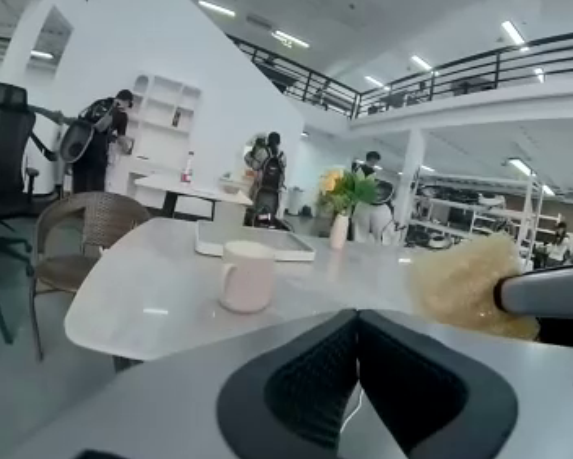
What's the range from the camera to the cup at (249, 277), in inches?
14.8

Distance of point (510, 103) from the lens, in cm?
198.5

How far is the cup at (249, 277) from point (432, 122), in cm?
409.1

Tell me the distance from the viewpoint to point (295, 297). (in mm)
470

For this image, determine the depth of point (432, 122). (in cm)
322.3

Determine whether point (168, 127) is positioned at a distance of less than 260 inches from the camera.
Yes

